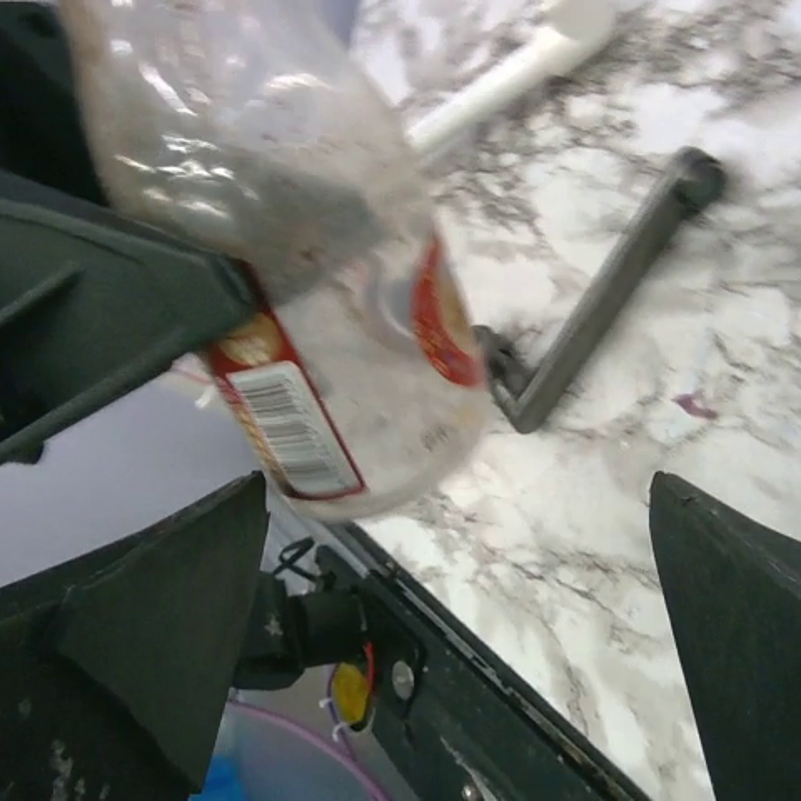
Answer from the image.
fingertip plane to the white tube - 34.1 centimetres
lateral correction for the bottle at (x=237, y=132) - left
TCP to the bottle at (x=237, y=132) along tool axis - 2.4 centimetres
the white tube horizontal side vs hand - right
